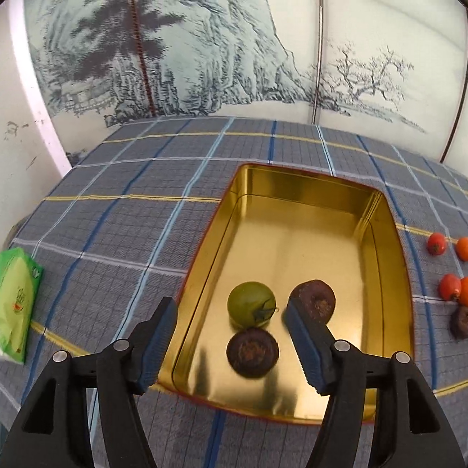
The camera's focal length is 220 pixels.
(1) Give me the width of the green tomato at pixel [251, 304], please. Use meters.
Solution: roughly 0.036 meters
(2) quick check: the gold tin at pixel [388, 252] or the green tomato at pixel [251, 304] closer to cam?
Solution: That would be the green tomato.
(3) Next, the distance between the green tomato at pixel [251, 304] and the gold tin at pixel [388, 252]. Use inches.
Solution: I'd say 6.0 inches.
